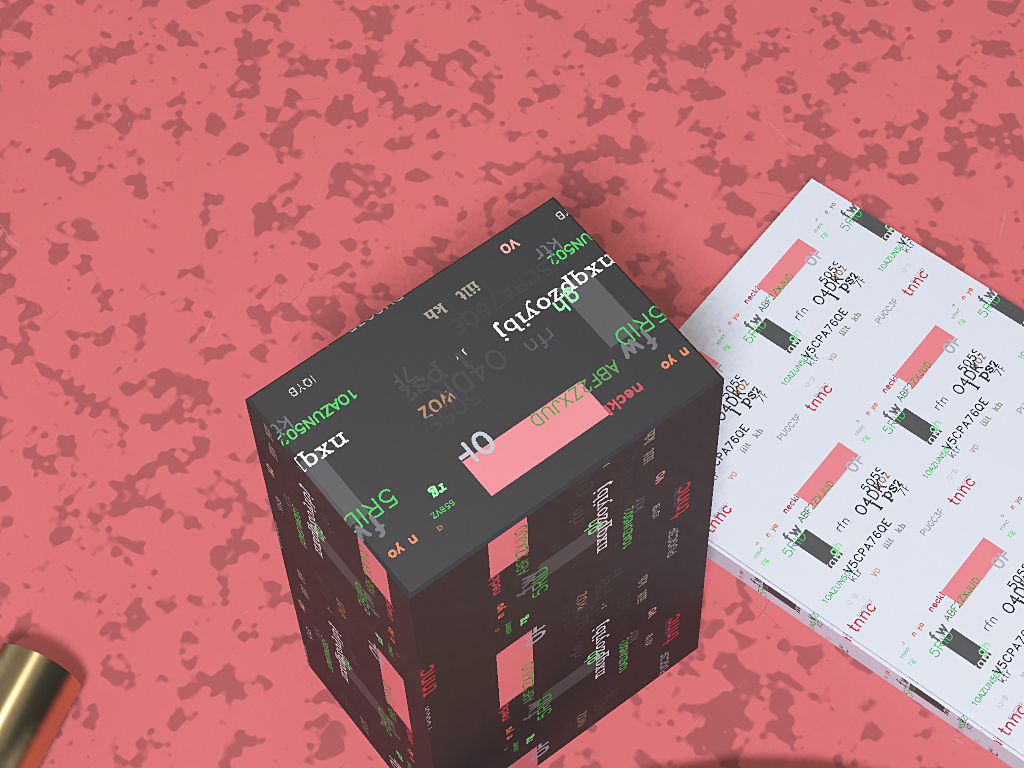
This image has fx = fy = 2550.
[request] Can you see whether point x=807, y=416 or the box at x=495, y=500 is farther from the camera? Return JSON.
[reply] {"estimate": "point x=807, y=416"}
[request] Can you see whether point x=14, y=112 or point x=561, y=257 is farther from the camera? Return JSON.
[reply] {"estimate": "point x=14, y=112"}
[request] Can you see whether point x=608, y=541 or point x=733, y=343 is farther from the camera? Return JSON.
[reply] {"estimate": "point x=733, y=343"}
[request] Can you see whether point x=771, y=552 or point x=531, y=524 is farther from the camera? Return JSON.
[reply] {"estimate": "point x=771, y=552"}
